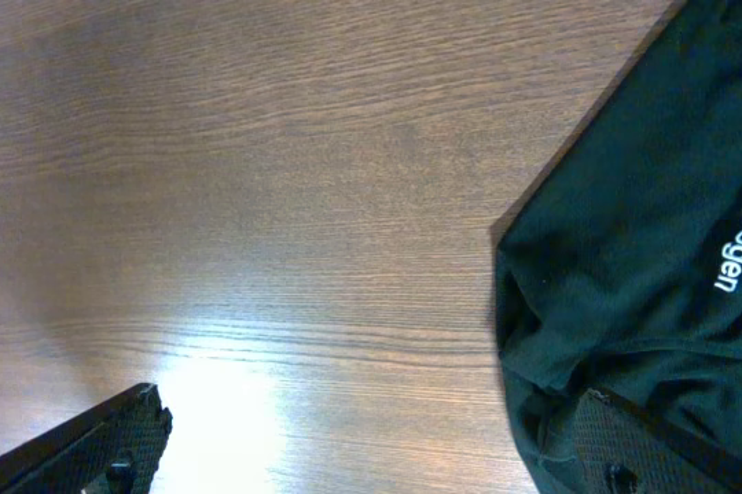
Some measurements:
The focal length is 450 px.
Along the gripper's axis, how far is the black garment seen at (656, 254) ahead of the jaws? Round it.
15 centimetres along the approach axis.
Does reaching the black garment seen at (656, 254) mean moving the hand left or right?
It's right for the black garment seen at (656, 254).
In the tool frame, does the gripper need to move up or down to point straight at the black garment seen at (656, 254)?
The gripper should go down.
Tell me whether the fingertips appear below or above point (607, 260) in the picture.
The fingertips appear below point (607, 260) in the picture.
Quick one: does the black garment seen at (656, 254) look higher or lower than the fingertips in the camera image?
The black garment seen at (656, 254) is higher in the camera image.
